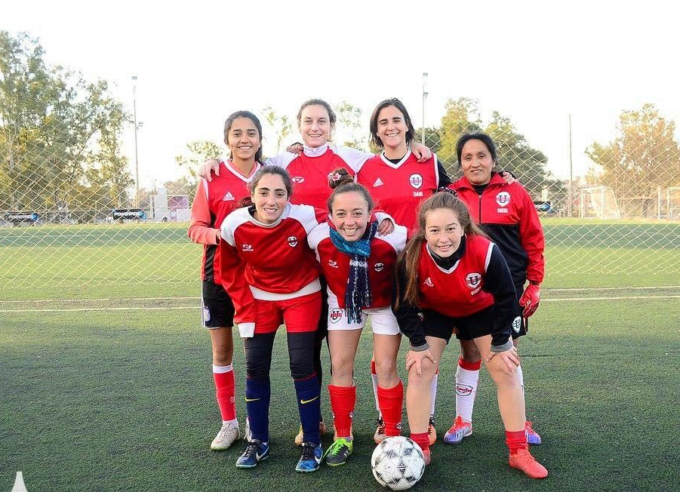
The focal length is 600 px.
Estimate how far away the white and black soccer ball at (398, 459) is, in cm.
246.5
